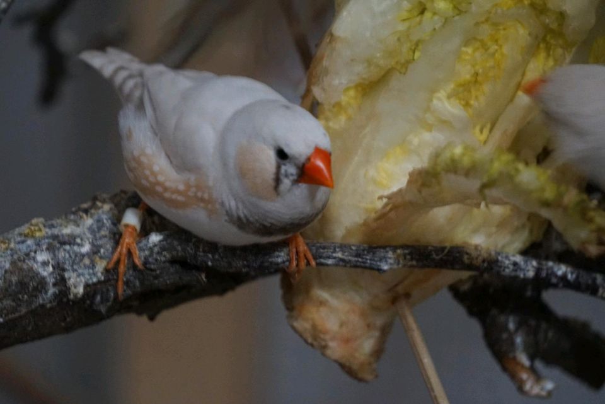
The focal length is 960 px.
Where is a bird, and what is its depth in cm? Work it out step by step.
Pixel: (215, 157)
Opposite edges: (79, 55), (317, 214)
Apparent size = √((317 − 79)² + (214 − 55)²) = 286 px
True size ≈ 8.2 cm
Depth = focal length × true size ÷ apparent size = 960 × 8.2 ÷ 286 = 27.5 cm
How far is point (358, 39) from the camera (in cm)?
29.3
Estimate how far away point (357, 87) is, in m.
0.30
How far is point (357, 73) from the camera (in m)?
0.30
